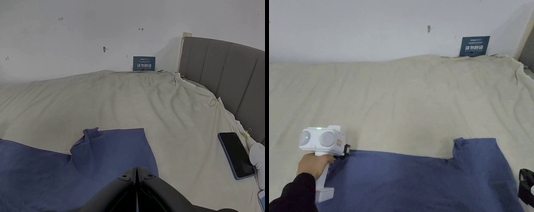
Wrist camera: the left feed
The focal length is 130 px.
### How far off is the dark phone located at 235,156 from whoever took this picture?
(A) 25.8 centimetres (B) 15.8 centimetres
(A)

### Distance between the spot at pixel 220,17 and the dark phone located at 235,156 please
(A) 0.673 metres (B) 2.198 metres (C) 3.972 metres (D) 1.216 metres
(D)

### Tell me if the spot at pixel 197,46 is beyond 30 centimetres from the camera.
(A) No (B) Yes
(B)

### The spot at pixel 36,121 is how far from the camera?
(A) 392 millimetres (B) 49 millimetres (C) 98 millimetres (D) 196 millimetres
(A)

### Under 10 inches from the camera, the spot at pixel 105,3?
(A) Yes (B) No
(B)

